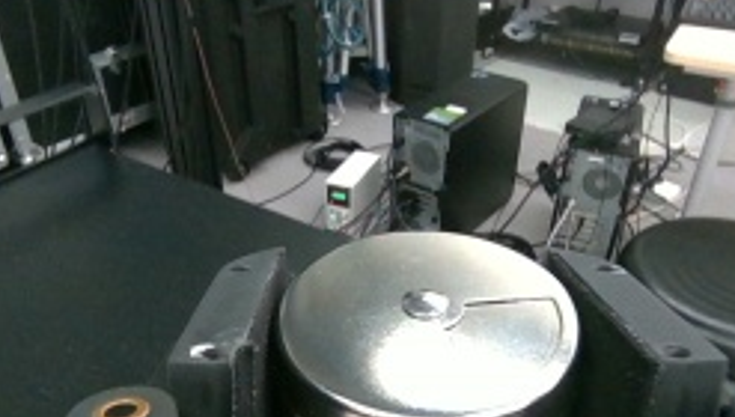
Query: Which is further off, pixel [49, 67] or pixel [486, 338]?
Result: Pixel [49, 67]
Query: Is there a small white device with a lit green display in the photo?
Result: Yes, there is.
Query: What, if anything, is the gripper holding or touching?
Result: The gripper appears to be holding a round, shiny metallic object between its two dark jaws.
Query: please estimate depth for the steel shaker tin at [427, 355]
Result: Approx. 0.07 m
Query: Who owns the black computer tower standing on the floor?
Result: The photo does not show who owns the computer tower, so I cannot tell.
